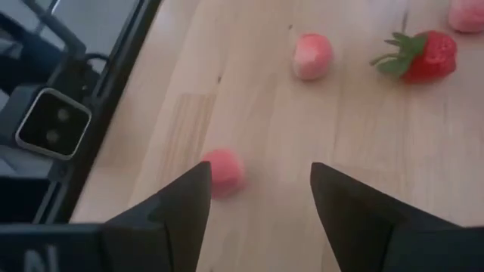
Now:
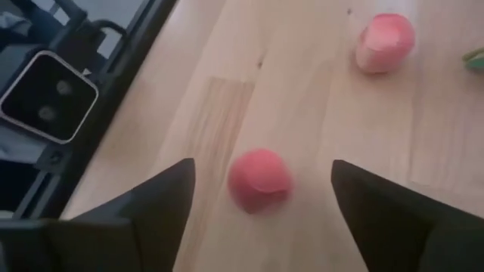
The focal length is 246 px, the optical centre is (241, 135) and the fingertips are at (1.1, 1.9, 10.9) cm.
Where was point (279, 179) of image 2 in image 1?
[234, 171]
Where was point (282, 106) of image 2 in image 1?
[238, 113]
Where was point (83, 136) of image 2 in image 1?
[83, 149]
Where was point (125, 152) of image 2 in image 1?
[118, 160]
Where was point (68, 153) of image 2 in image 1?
[72, 165]
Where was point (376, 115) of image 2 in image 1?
[310, 114]
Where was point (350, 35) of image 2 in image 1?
[290, 48]
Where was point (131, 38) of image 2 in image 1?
[114, 63]
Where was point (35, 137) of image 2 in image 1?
[46, 155]
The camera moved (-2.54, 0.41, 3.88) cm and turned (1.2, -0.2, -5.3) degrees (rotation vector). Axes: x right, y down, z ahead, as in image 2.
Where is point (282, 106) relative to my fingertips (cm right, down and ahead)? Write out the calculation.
Same point in image 1: (238, 113)
Lens distortion: small
Corrected for the turn = (238, 113) rotated by (-1.2, 0.2, 5.3) degrees = (241, 118)
Disparity in x = 241 - 282 = -41 px
Pixels from centre = 241 - 241 = 0 px
Depth = (focal length * move right - pixels from centre * move ahead) / disparity = (246 * (-2.54) - 0 * 3.88) / (-41) = (-624.84 - 0) / (-41) = -624.84 / (-41) = 15.2 cm
Right of the camera = (x - centre x) * depth / focal length = (282 - 241) * 15.2 / 246 = 2.5 cm
Down from the camera = (y - centre y) * depth / focal length = (106 - 135) * 15.2 / 246 = -1.8 cm
Offset = (right, down, depth) - fingertips = (2.5, -1.8, 15.2) - (1.1, 1.9, 10.9) = (1.4, -3.7, 4.3) cm
Is that point where the fingertips would close? no
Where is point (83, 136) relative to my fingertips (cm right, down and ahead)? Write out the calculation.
Same point in image 1: (83, 149)
Lens distortion: small
Corrected for the turn = (83, 149) rotated by (-1.2, 0.2, 5.3) degrees = (83, 140)
Disparity in y = 140 - 136 = 4 px, too small to triangulate
Depth ~ 15.7 cm
Right of the camera = (x - centre x) * depth / focal length = (83 - 241) * 15.7 / 246 = -10.1 cm
Down from the camera = (y - centre y) * depth / focal length = (136 - 135) * 15.7 / 246 = 0.1 cm
Offset = (right, down, depth) - fingertips = (-10.1, 0.1, 15.7) - (1.1, 1.9, 10.9) = (-11.2, -1.8, 4.8) cm
Is that point where the fingertips would close? no
